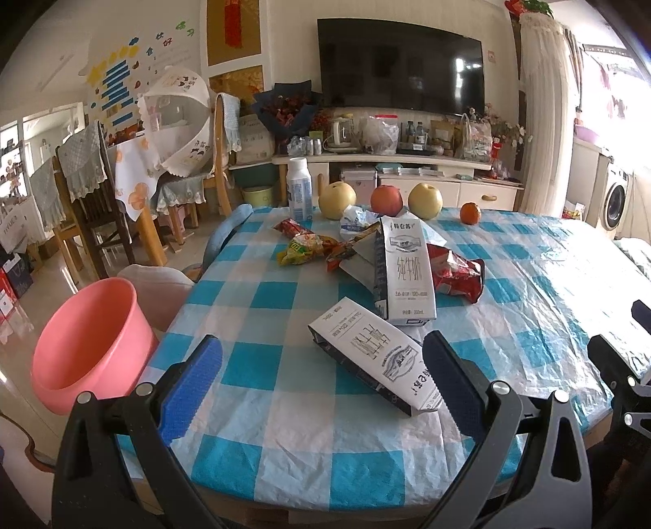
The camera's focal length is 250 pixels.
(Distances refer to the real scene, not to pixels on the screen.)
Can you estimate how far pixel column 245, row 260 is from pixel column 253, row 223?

16.2 cm.

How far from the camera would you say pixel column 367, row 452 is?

15.0 cm.

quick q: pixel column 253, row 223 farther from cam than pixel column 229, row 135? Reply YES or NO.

NO.

